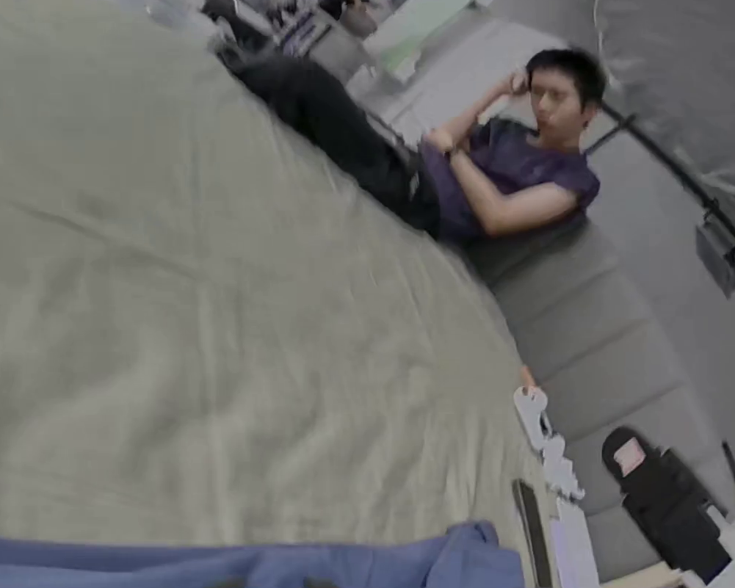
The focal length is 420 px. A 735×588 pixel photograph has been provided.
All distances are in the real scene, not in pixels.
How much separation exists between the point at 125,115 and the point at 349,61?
5.076 metres

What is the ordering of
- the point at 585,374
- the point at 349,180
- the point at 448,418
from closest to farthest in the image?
the point at 448,418, the point at 349,180, the point at 585,374

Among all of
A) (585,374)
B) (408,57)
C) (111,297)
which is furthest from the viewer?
(408,57)

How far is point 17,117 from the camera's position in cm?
25.1

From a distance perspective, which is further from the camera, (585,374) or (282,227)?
(585,374)

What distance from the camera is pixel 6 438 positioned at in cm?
12.6

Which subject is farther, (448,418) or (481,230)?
(481,230)

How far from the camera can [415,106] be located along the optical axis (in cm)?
349.4

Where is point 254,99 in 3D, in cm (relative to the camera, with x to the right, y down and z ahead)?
(-18.9, -37.5, 73.0)

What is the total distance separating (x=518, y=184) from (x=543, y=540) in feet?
2.579

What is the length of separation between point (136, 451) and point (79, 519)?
48 mm

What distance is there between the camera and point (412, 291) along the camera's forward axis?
0.660 metres

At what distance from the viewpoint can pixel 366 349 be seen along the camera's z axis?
0.431m

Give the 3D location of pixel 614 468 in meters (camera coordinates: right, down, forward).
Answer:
(0.182, 0.108, 0.252)

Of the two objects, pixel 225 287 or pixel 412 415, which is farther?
pixel 412 415

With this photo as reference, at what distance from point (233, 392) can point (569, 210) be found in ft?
3.158

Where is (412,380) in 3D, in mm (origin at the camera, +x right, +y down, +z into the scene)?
(52, 96, 470)

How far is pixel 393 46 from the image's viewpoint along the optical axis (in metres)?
3.692

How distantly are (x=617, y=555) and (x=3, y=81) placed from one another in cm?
119.9

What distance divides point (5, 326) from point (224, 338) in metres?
0.147

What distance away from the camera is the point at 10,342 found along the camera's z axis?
153mm

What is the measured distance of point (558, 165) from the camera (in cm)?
98.4

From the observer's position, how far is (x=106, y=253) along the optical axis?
240 mm
